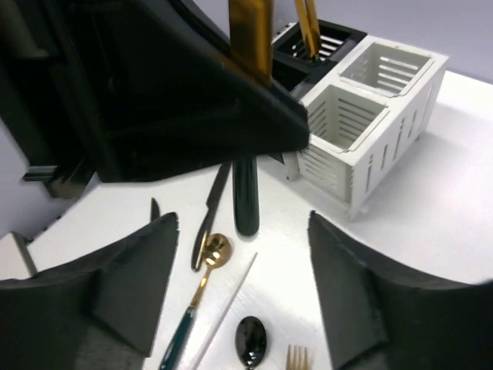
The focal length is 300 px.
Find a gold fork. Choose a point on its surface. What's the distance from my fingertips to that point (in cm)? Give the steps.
Where the fingertips would meet: pixel (241, 221), depth ≈ 14.9 cm
Gold fork: pixel (296, 352), depth ≈ 33.7 cm
Forward = object depth - fingertip depth = 33.7 - 14.9 = 18.8 cm
Right of the fingertips ≈ 5.5 cm
Down from the fingertips ≈ 17.1 cm
Distance = sqrt(forward^2 + right^2 + down^2) = sqrt(18.8^2 + 5.5^2 + 17.1^2) = 26.0 cm
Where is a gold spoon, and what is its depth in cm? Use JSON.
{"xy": [218, 250], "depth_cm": 40.5}
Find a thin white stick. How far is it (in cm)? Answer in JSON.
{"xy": [211, 334], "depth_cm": 36.9}
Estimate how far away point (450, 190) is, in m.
0.393
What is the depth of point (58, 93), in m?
0.095
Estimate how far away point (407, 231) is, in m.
0.378
